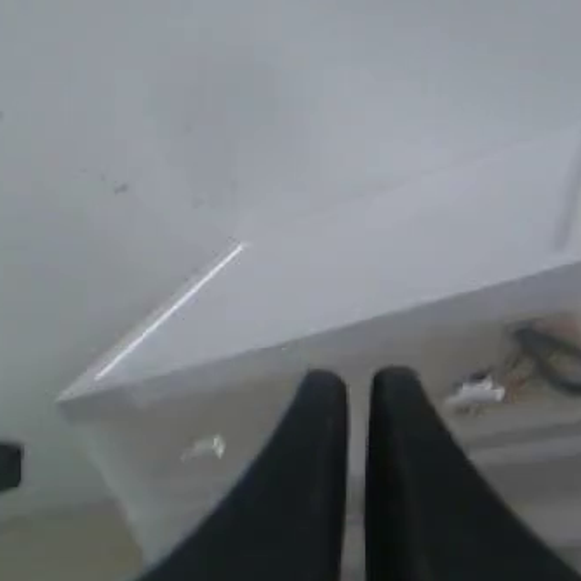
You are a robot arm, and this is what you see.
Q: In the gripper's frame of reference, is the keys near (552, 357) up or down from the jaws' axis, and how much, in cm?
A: Down: 14.7 cm
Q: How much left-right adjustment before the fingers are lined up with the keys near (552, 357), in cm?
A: Right: 9.6 cm
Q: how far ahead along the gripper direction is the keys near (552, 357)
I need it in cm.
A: 26.5 cm
